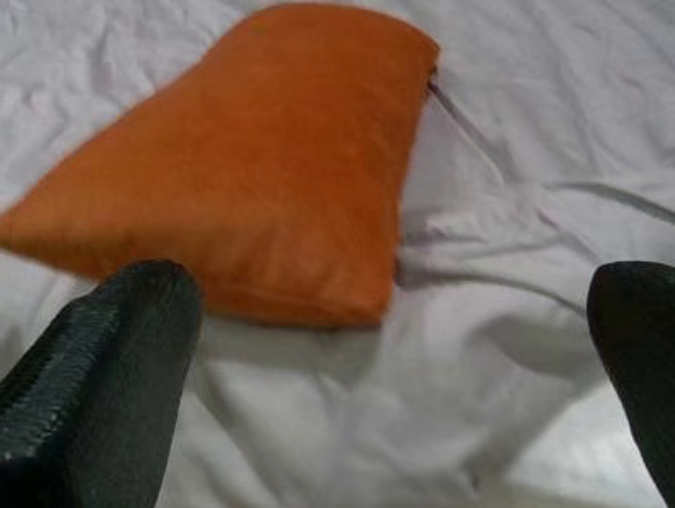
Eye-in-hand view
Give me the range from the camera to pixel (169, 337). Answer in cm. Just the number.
9
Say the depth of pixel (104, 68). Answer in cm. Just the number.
46
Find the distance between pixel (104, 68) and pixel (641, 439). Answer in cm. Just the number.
45
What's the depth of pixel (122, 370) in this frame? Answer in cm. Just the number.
7
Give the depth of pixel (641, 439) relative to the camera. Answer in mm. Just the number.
87
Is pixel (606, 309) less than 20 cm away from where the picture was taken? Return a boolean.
true
